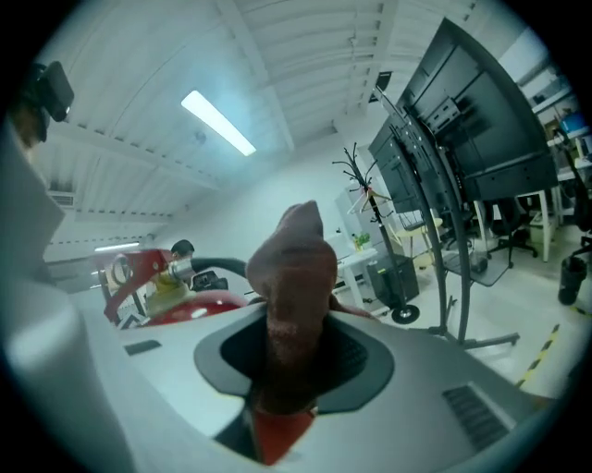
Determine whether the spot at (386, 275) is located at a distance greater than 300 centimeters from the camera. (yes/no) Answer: no
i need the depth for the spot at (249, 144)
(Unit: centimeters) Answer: 159.6 centimeters
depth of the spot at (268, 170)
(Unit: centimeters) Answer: 247.9 centimeters
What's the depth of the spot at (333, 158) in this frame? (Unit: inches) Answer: 88.5 inches
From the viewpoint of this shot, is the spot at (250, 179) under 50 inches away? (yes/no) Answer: no
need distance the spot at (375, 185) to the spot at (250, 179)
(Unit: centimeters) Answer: 218.0 centimeters
